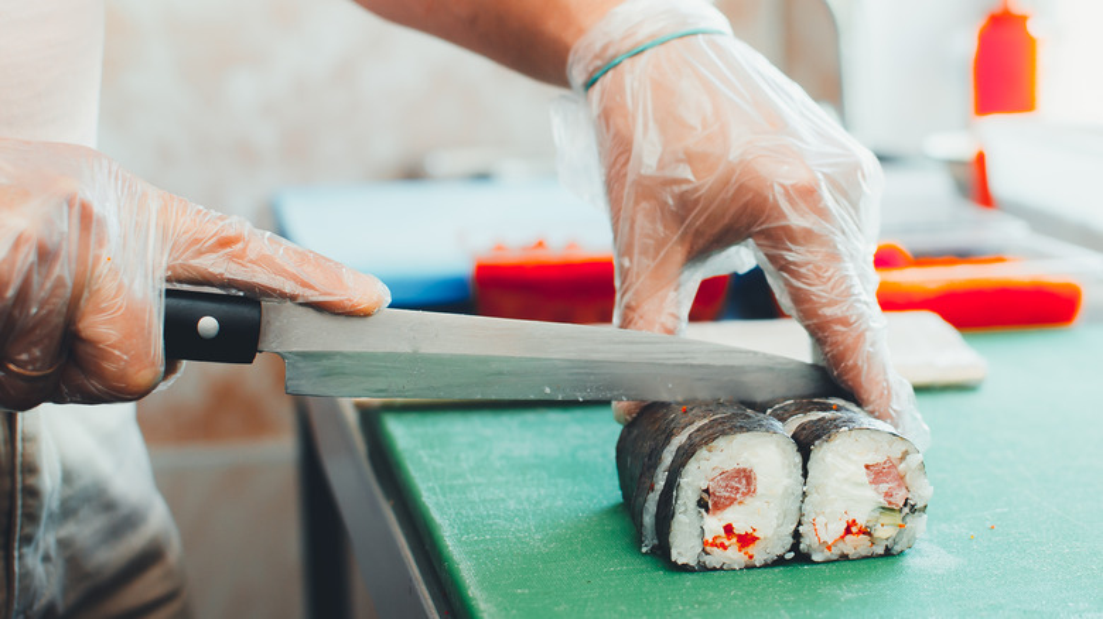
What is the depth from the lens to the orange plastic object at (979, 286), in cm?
97.0
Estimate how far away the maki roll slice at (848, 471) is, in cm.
69.0
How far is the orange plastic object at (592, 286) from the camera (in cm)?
93.3
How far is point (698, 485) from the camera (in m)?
0.686
